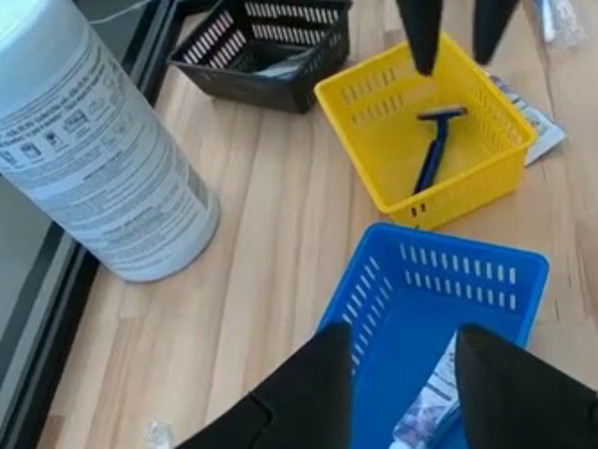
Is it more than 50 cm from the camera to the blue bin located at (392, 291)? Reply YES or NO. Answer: NO.
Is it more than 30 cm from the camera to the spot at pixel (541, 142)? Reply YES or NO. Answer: YES.
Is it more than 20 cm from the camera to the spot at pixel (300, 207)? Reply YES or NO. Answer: YES.
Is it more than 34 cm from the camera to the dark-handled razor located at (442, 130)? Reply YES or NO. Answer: YES.
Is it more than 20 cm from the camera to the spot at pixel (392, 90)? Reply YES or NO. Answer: YES.
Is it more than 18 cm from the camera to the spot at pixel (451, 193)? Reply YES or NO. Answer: YES.
